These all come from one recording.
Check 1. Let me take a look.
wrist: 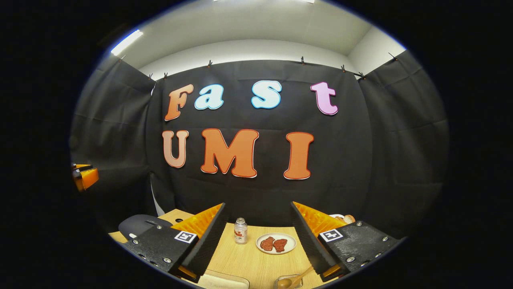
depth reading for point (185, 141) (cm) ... 77.7
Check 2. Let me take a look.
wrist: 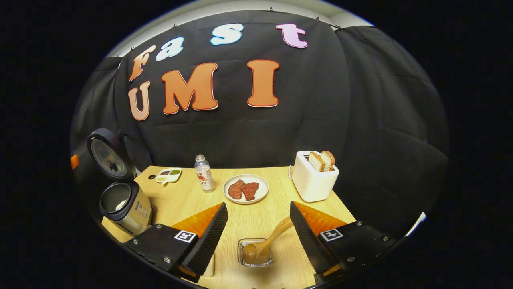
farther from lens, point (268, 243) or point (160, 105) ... point (160, 105)
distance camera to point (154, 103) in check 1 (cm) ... 78.3
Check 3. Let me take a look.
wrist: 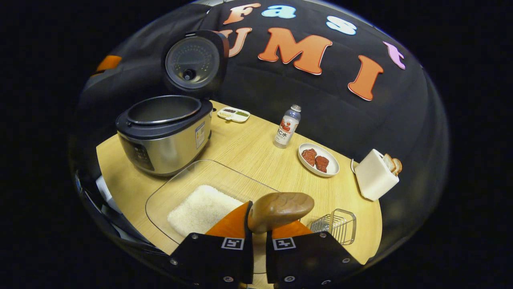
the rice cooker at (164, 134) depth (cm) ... 18.0
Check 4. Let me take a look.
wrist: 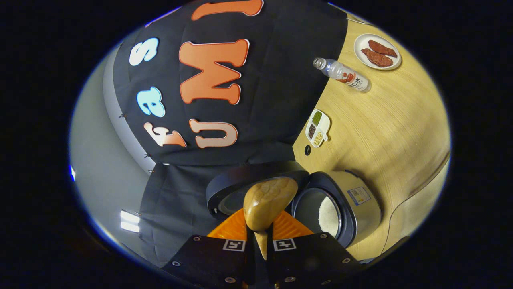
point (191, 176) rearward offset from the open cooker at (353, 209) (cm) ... 80.4
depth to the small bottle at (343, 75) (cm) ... 22.2
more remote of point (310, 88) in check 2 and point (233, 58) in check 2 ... point (310, 88) in check 2
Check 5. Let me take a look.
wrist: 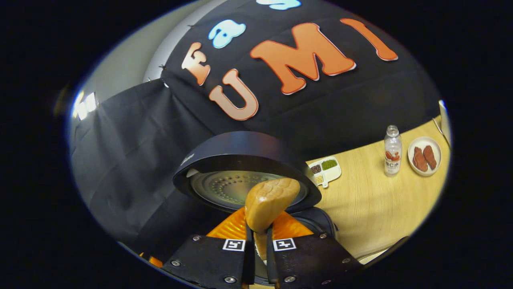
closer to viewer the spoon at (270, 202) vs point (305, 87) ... spoon at (270, 202)
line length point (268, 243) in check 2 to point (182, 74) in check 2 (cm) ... 90.6
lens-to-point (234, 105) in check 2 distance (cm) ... 64.3
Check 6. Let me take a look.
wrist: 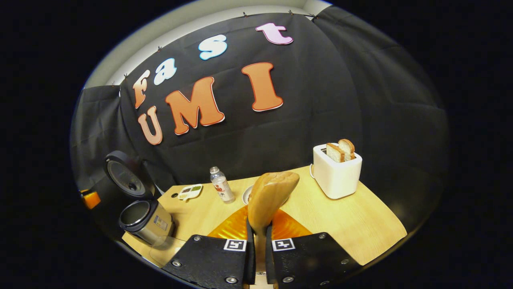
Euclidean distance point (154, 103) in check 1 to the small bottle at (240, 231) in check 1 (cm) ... 122.4
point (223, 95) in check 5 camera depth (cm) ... 64.9
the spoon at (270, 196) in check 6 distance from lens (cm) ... 8.1
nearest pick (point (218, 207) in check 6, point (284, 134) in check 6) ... point (218, 207) in check 6
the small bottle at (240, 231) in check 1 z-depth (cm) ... 45.2
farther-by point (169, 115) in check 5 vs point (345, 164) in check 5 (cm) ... 23.0
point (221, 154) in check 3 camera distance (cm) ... 40.1
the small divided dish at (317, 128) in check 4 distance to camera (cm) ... 54.2
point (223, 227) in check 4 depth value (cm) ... 8.6
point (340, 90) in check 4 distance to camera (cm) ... 38.7
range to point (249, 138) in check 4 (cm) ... 82.4
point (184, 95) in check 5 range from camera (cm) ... 73.0
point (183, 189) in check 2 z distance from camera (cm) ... 52.9
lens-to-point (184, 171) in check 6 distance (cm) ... 82.3
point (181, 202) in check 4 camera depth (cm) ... 79.2
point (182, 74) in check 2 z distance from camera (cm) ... 52.6
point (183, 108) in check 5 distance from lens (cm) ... 76.1
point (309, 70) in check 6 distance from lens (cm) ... 51.3
